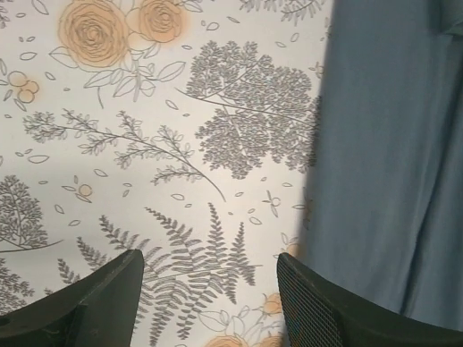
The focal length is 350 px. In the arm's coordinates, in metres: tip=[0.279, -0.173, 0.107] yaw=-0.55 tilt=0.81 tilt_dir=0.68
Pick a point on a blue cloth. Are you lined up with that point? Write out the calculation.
Blue cloth: pixel (407, 232)
Going straight down, the gripper lands at: (163, 228)
Error right in the picture ≈ 0.201 m
Error up in the picture ≈ -0.010 m
Picture right, in the arm's axes = (cos(yaw), sin(yaw)) = (cos(-0.55), sin(-0.55)) = (0.853, -0.523)
Picture up, in the arm's axes = (-sin(yaw), cos(yaw)) = (0.523, 0.853)
Move = error right · picture right + error up · picture up = 0.201 · (0.853, -0.523) + (-0.010) · (0.523, 0.853) = (0.166, -0.114) m
New position = tip + move = (0.279, -0.173) + (0.166, -0.114) = (0.445, -0.287) m
Length of the move = √(0.166² + (-0.114)²) = 0.201 m
Lined up (within 0.02 m)? 0.201 ≥ 0.02, so no
